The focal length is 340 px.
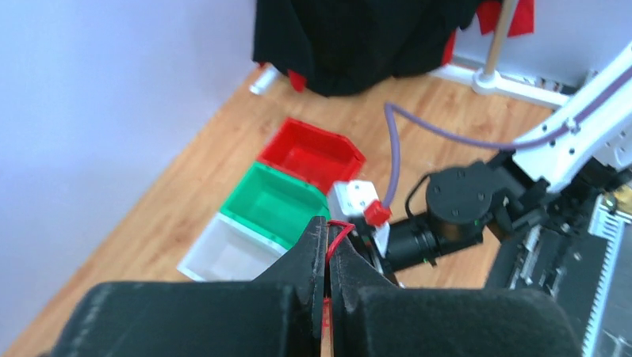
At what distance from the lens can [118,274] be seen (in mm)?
695

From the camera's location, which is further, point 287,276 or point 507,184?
point 507,184

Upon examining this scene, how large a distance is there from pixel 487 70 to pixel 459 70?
7.5 centimetres

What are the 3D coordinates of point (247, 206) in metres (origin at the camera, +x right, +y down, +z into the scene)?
(-0.137, 0.057, 0.692)

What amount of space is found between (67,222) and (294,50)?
1.759ft

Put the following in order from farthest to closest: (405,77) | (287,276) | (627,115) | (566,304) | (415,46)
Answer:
(405,77), (415,46), (566,304), (627,115), (287,276)

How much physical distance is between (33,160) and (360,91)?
63.3 centimetres

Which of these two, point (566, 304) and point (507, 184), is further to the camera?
point (566, 304)

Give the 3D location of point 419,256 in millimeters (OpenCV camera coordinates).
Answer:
(113, 84, 365)

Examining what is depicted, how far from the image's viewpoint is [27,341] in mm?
655

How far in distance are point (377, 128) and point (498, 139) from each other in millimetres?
253

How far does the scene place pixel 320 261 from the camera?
0.318 ft

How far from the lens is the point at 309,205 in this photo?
2.257ft

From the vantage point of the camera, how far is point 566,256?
55.6 cm

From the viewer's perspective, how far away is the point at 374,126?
2.514ft

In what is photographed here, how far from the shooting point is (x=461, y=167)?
315 mm

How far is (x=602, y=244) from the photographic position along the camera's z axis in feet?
1.82

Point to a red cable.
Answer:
(333, 246)
